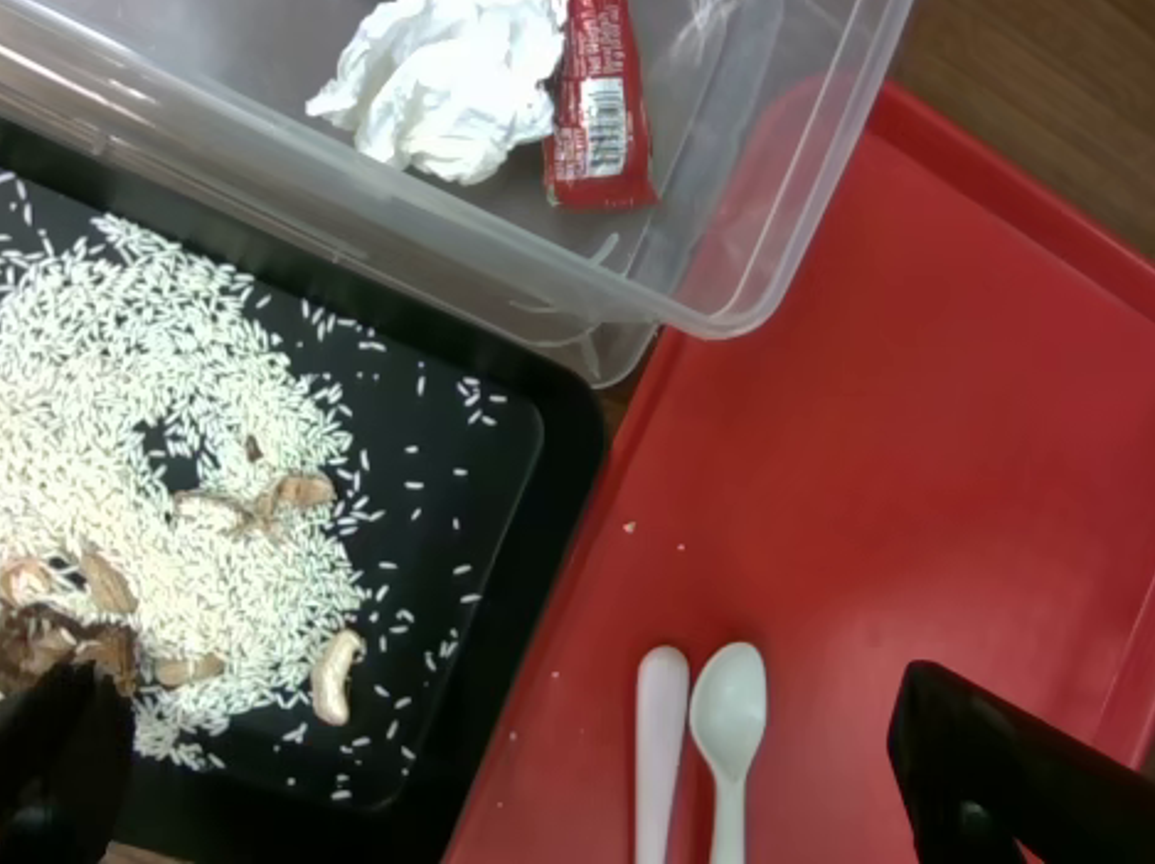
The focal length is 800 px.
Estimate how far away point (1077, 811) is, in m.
0.064
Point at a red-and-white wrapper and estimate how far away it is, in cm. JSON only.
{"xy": [599, 141], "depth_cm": 27.9}
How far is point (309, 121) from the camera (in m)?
0.278
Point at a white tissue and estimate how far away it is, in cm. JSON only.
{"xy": [437, 89], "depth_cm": 25.9}
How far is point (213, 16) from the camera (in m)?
0.271
